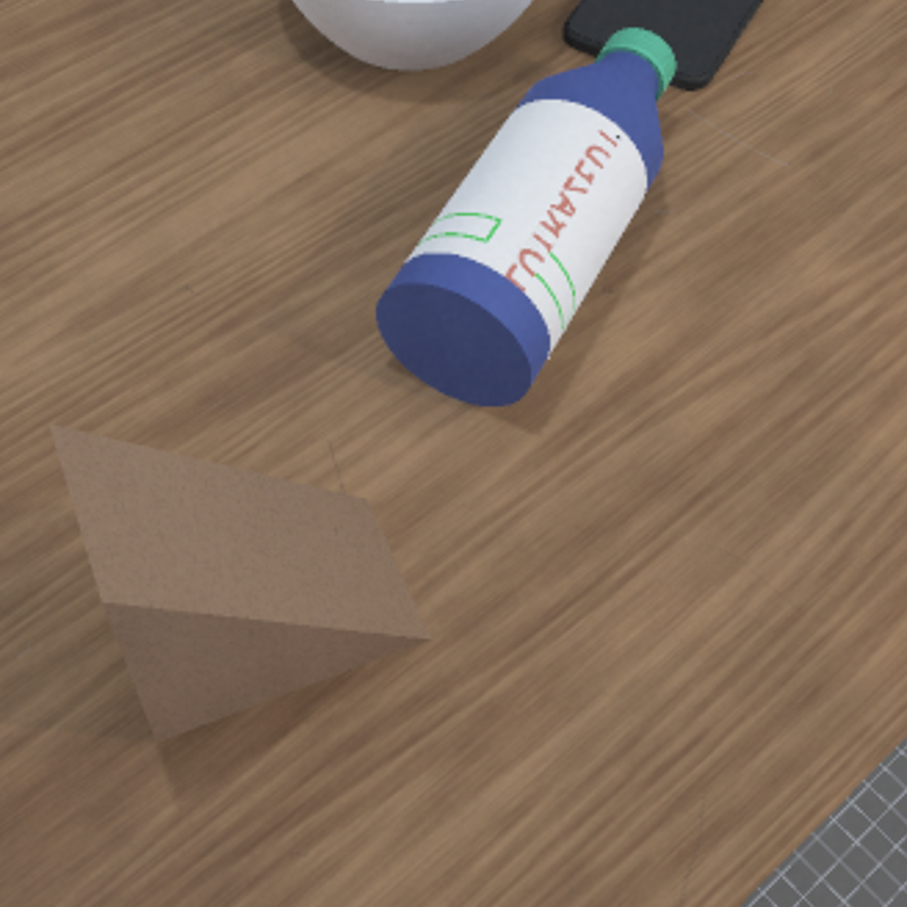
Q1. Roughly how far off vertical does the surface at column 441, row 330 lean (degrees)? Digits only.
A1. 0

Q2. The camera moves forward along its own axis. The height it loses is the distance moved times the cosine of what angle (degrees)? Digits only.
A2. 31

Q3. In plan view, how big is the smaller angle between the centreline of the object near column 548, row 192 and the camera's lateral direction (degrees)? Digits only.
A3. 63

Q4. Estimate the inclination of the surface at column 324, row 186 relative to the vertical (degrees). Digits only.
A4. 90

